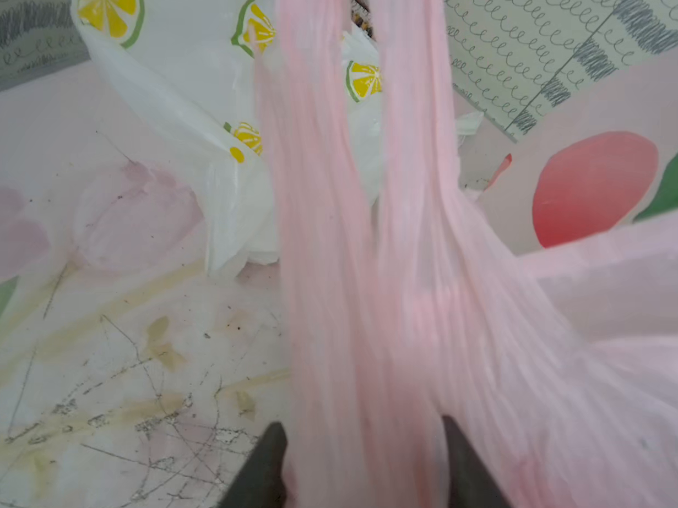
is the surface at (x=202, y=284) behind the surface at (x=253, y=497) depth-wise
a) No
b) Yes
b
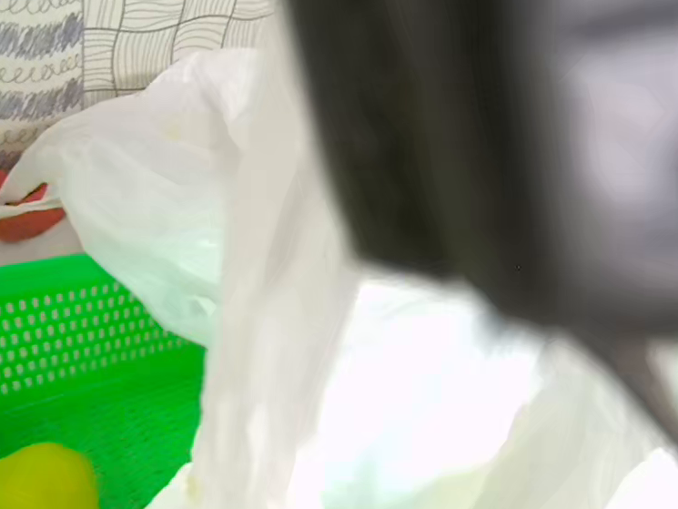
is the surface at (x=61, y=402) behind the surface at (x=173, y=8) depth-wise
a) No
b) Yes
a
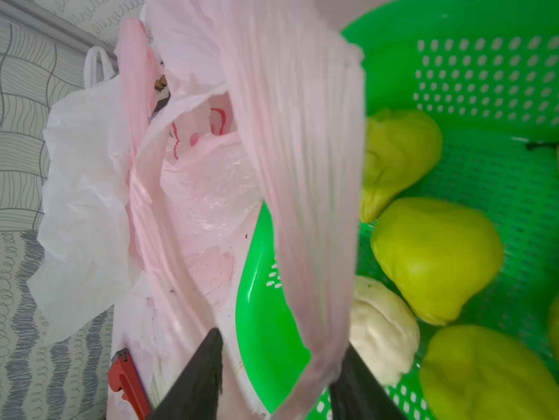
is the surface at (x=458, y=218) behind the surface at (x=343, y=328) depth-wise
a) Yes
b) No
a
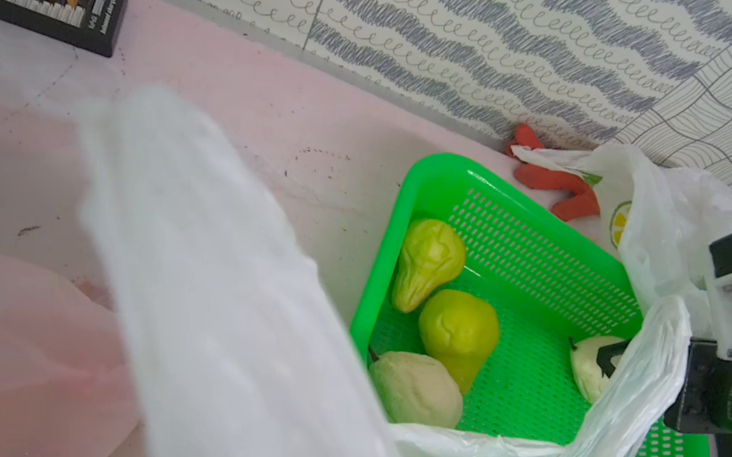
is the surface at (x=613, y=79) behind the surface at (x=42, y=45) depth-wise
a) Yes
b) No
a
